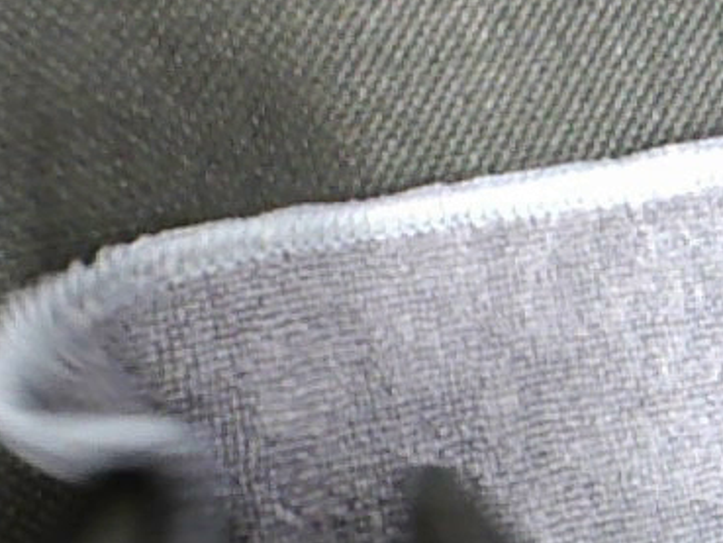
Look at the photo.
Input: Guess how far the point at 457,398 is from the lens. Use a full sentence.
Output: The camera is separated from the point at 457,398 by 0.140 m.
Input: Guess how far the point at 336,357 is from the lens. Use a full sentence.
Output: The camera is separated from the point at 336,357 by 0.136 m.
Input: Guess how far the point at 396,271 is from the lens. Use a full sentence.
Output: The camera is separated from the point at 396,271 by 0.137 m.
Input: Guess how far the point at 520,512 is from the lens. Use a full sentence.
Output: The camera is separated from the point at 520,512 by 0.138 m.
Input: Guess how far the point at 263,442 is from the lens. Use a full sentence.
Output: The camera is separated from the point at 263,442 by 0.132 m.
